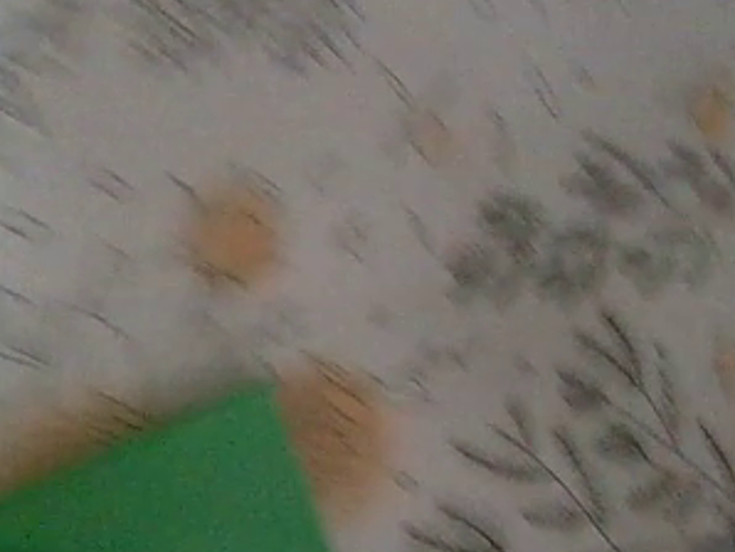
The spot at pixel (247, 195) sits 16.2 centimetres from the camera.
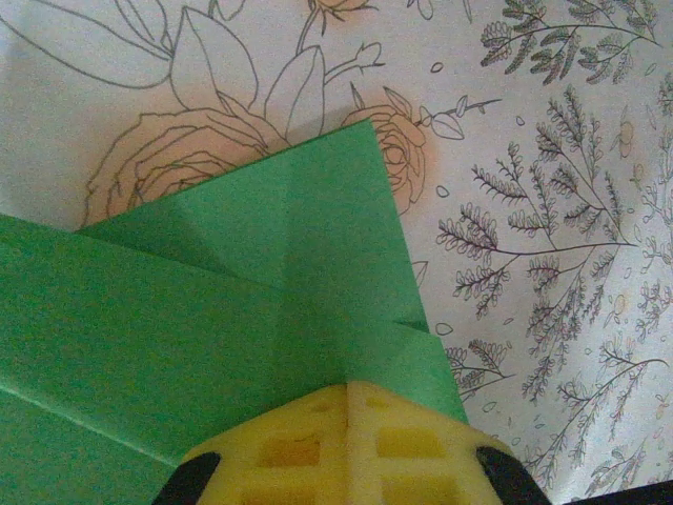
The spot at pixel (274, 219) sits 7.7 centimetres from the camera.
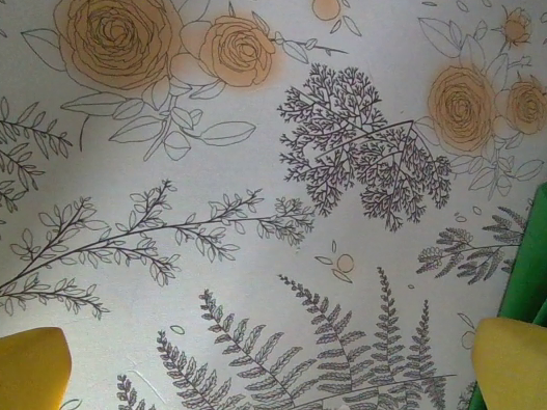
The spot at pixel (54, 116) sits 12.4 centimetres from the camera.
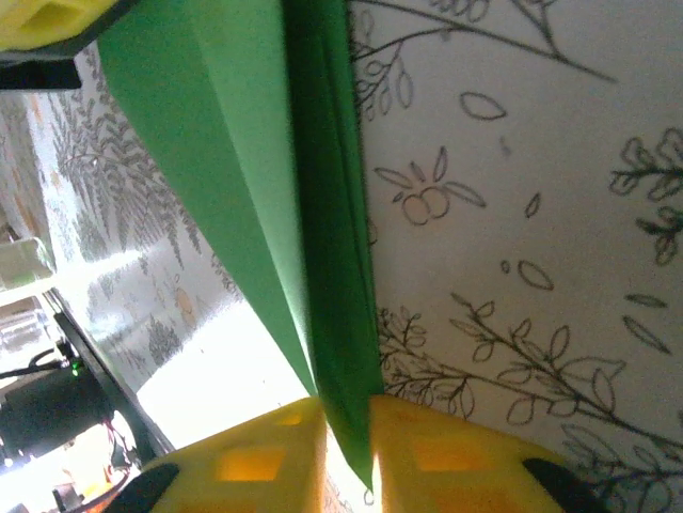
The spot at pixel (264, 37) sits 7.3 centimetres from the camera.
